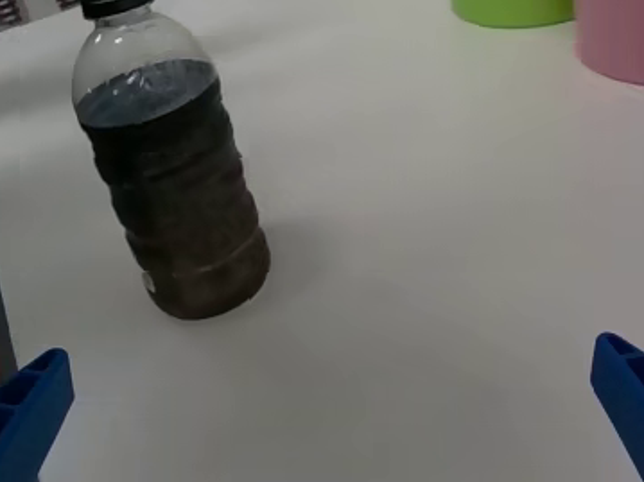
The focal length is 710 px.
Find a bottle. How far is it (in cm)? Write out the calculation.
Location: (155, 115)
Edges: (96, 155), (225, 112)
Size in pixels = √((225 - 96)² + (155 - 112)²) = 136 px
Physical size ≈ 6.3 cm
Distance = focal length × physical size / size in pixels = 710 × 6.3 / 136 = 32.9 cm
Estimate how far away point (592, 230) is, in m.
0.371
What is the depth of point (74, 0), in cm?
340.0
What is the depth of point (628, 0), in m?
0.473
